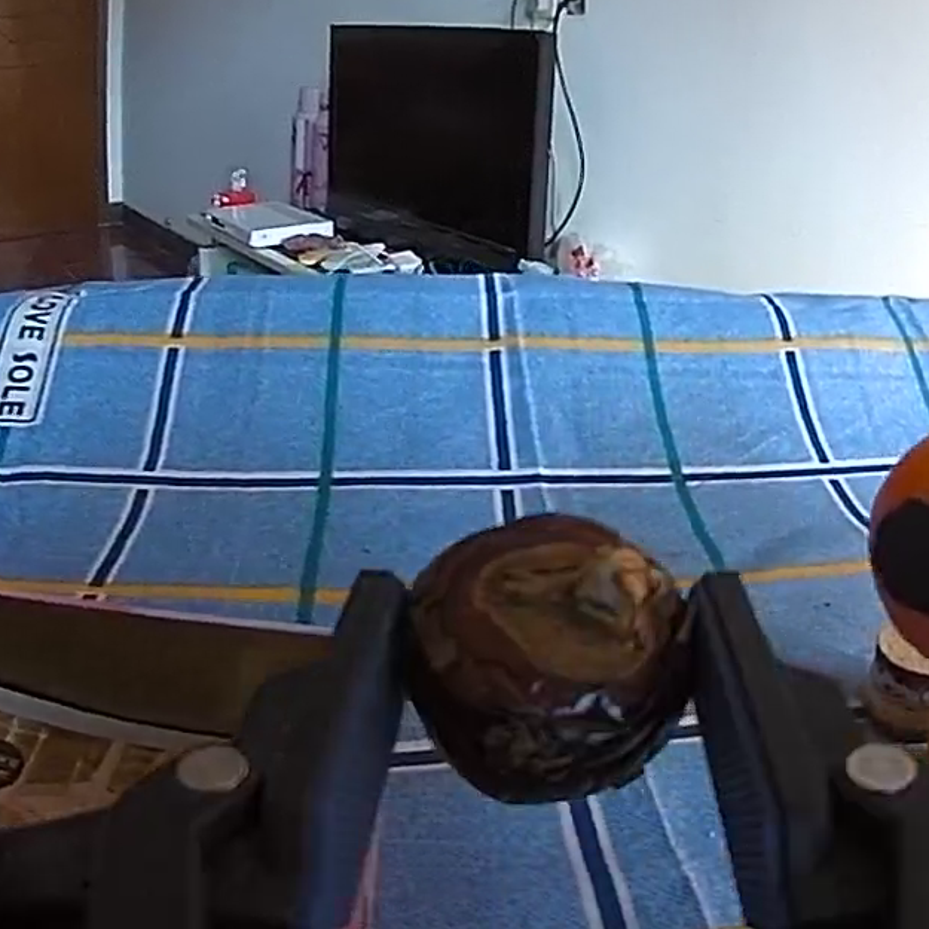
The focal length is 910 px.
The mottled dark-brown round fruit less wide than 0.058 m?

Yes.

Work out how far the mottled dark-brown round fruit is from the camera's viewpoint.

0.101 m.

